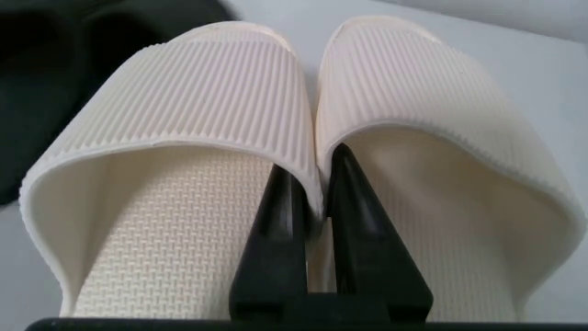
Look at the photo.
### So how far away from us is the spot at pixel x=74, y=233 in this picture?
11.3 cm

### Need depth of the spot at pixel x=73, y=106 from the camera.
22.9 cm

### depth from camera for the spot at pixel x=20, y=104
22.7 cm

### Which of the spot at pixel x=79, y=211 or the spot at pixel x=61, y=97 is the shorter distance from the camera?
the spot at pixel x=79, y=211

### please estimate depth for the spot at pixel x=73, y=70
23.4 cm

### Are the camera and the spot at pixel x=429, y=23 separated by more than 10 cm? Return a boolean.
true

